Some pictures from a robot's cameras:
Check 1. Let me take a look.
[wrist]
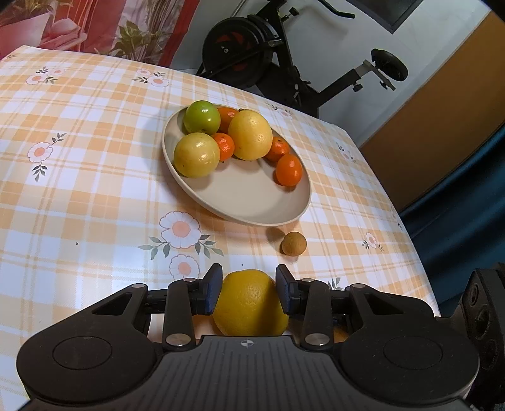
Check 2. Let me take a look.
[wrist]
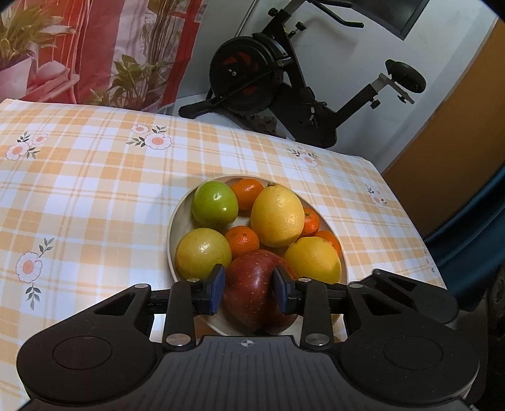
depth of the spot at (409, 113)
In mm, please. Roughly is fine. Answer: 991
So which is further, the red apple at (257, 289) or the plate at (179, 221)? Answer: plate
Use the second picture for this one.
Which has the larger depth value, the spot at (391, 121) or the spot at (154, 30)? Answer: spot at (391, 121)
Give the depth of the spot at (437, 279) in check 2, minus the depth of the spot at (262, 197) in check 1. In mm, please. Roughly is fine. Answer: 88
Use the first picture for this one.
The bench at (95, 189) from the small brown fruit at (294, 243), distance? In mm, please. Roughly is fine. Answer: 203
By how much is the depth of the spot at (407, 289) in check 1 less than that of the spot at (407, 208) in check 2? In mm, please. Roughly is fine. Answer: 400
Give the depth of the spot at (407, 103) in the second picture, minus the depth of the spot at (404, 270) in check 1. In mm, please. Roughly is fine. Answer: 596
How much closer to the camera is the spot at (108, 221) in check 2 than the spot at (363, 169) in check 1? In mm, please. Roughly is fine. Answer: 310
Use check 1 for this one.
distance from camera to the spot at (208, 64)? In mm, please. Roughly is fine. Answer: 1232
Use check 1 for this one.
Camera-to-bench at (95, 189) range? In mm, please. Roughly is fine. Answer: 183
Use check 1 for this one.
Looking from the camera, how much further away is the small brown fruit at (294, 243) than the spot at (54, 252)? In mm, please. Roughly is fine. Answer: 102
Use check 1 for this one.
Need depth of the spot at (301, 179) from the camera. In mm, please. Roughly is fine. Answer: 314
